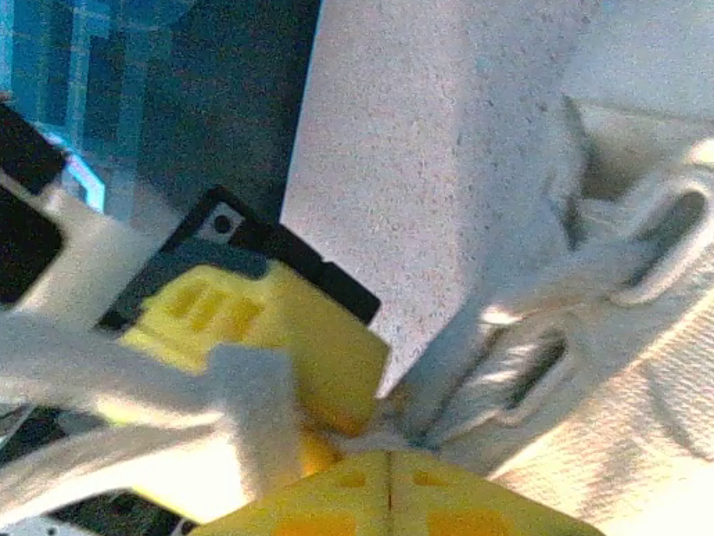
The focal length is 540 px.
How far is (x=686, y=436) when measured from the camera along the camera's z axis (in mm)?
78

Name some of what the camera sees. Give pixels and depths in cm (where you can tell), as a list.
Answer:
- lace strand [370, 428]
- shoe [686, 315]: 7.7 cm

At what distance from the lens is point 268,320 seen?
0.11 meters

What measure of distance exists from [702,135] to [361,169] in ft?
1.05

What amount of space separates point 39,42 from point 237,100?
0.21 metres

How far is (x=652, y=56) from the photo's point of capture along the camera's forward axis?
0.294 ft

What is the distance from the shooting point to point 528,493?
0.09 meters

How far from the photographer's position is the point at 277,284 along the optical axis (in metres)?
0.11

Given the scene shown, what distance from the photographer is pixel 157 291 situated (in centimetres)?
13.6

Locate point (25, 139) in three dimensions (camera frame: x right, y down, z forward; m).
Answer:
(-0.082, -0.032, 0.138)

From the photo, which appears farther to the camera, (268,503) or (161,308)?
(161,308)

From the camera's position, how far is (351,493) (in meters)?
0.07

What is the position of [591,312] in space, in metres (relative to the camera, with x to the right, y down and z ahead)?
(0.040, 0.007, 0.090)

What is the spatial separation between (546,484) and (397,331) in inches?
8.22

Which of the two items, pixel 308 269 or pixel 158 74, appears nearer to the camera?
pixel 308 269

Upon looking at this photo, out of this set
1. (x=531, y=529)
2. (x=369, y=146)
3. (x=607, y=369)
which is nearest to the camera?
(x=531, y=529)

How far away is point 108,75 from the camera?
2.026ft

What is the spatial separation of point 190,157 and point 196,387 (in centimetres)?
63.8
